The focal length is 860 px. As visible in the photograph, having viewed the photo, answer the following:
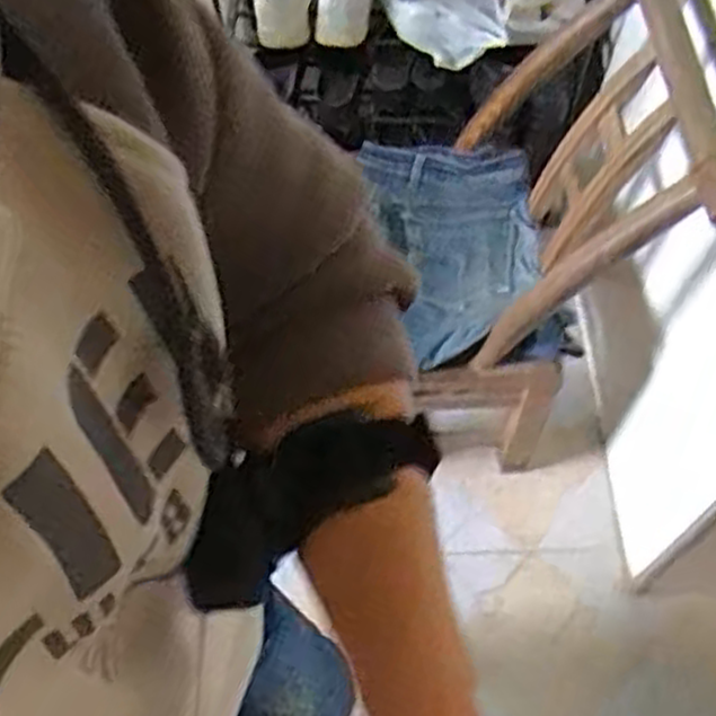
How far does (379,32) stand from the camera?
1315mm

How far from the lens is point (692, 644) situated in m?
1.32

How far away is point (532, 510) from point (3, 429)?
126.1 centimetres

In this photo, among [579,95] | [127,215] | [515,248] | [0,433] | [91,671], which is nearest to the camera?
[0,433]

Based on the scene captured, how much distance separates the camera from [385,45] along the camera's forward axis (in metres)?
1.34

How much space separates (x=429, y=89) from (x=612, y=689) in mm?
977

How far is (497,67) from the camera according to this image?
1.32m

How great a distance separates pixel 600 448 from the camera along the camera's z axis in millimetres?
1421

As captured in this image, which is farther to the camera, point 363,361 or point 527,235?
point 527,235

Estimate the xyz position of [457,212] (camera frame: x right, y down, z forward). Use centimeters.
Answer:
(14.2, -20.9, 122.5)

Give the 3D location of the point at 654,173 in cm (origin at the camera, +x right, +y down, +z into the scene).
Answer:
(37.0, -23.1, 106.4)

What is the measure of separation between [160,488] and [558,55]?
102.7 centimetres

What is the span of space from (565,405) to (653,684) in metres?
0.43

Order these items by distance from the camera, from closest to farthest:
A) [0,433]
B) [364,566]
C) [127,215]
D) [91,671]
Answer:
[0,433] → [127,215] → [91,671] → [364,566]

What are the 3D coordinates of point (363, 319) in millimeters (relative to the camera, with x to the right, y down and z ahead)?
(2, -15, 333)

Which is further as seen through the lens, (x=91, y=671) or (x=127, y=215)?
(x=91, y=671)

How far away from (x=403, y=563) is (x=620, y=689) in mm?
1173

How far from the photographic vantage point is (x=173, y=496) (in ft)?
0.95

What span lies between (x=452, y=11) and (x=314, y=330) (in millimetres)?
977

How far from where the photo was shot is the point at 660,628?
4.393 feet

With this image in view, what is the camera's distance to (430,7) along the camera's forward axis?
1.18 m

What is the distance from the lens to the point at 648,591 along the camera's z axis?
134.7cm

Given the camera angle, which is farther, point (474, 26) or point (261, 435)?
point (474, 26)
